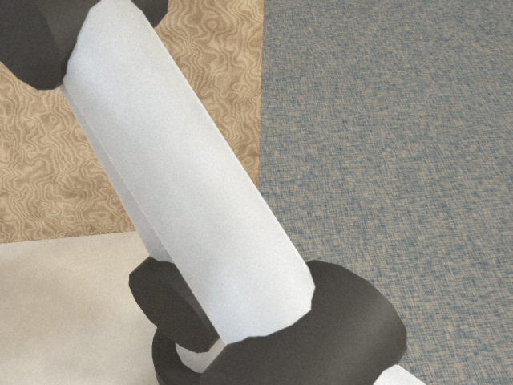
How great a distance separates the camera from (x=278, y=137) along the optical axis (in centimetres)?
198.7

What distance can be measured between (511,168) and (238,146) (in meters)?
1.538

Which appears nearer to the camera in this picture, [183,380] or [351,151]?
[183,380]

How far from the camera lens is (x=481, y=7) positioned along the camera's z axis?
2.583m

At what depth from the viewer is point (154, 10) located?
370mm

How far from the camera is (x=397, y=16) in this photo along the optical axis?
8.269ft

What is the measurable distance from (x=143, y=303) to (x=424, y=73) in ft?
6.523

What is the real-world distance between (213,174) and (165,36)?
22.3cm

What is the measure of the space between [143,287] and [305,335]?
6.92 inches

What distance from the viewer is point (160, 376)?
52.0 cm

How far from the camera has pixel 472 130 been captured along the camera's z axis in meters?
2.032

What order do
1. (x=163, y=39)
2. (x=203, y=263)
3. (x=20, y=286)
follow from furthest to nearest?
(x=20, y=286)
(x=163, y=39)
(x=203, y=263)

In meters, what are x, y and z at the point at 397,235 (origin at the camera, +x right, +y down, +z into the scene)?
(0.393, 0.120, 1.713)

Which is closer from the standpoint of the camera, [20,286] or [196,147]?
[196,147]

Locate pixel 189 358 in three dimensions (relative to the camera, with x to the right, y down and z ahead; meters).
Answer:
(-0.056, 0.138, 0.510)

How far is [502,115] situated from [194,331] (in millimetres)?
1911

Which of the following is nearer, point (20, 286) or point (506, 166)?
point (20, 286)

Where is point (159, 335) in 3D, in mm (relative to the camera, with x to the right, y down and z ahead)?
(-86, 127, 543)

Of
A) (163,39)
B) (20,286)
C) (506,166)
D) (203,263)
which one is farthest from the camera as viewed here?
(506,166)

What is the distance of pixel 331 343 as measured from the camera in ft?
0.993

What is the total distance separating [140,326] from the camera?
1.933ft

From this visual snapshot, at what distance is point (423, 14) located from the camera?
8.311 ft

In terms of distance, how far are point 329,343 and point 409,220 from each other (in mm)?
1505
